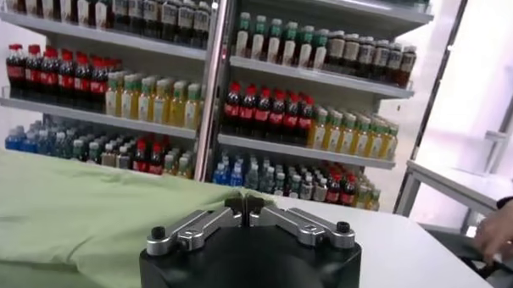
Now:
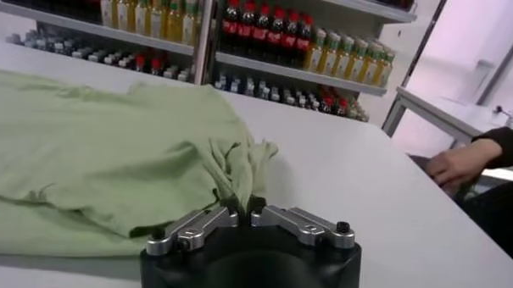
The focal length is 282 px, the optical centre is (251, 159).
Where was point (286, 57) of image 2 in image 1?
[289, 135]
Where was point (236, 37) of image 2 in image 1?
[238, 120]
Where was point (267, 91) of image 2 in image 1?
[272, 170]
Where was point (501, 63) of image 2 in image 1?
[500, 128]
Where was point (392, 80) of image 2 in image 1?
[399, 153]
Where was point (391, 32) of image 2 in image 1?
[390, 107]
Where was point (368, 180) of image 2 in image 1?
out of view
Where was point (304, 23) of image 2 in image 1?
[305, 103]
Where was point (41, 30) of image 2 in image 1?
[46, 120]
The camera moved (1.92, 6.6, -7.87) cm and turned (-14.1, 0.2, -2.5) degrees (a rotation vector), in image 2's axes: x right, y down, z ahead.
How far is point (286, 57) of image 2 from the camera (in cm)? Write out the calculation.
In image 1: (289, 135)
Lens distortion: small
Without the rotation = (289, 135) rotated by (14.1, -0.2, 2.5) degrees = (293, 64)
Parallax in x = 293 − 286 = 7 px, too small to triangulate
Estimated depth ≈ 138.1 cm
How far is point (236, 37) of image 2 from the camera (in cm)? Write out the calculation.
In image 1: (238, 120)
Lens distortion: small
Without the rotation = (238, 120) rotated by (14.1, -0.2, 2.5) degrees = (240, 45)
Parallax in y = 45 − 37 = 8 px, too small to triangulate
Estimated depth ≈ 133.1 cm
